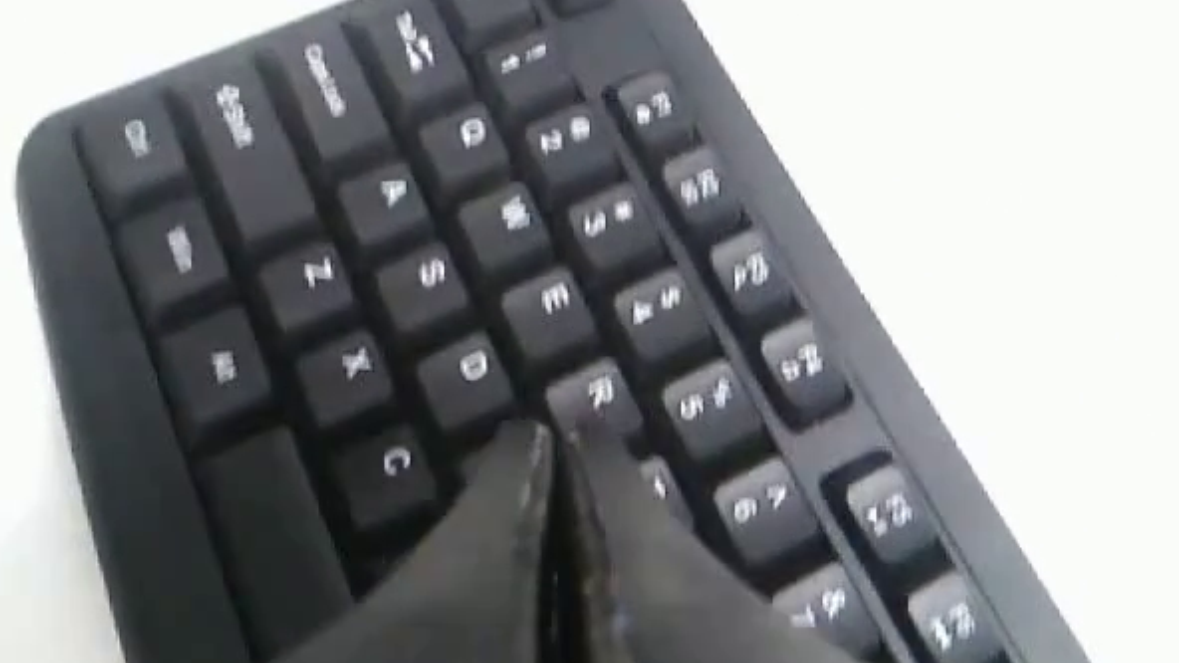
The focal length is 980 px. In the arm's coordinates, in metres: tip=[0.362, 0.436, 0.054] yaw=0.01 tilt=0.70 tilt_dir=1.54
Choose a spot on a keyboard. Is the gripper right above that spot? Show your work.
Keyboard: at (482, 194)
Going straight down, the gripper lands at: (528, 570)
Error right in the image ≈ -0.010 m
Error up in the image ≈ 0.069 m
Image right, in the arm's axes = (cos(yaw), sin(yaw)) = (cos(0.01), sin(0.01)) = (1.000, 0.010)
Image up, in the arm's axes = (-sin(yaw), cos(yaw)) = (-0.010, 1.000)
Move = error right × image right + error up × image up = -0.010 × (1.000, 0.010) + 0.069 × (-0.010, 1.000) = (-0.011, 0.069) m
New position = tip + move = (0.362, 0.436) + (-0.011, 0.069) = (0.351, 0.505) m
Length of the move = √((-0.011)² + 0.069²) = 0.070 m
Lined up (within 0.02 m)? 0.070 ≥ 0.02, so no
